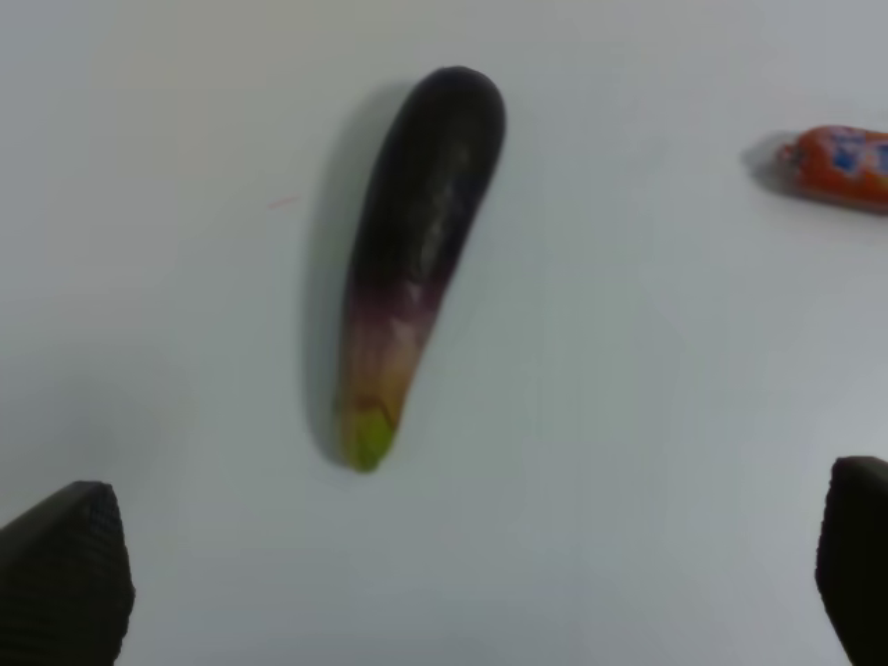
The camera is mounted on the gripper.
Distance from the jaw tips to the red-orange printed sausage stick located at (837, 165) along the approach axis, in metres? 0.217 m
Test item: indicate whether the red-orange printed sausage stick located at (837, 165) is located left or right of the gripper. right
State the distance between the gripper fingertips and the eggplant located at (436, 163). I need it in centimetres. 19.7 cm
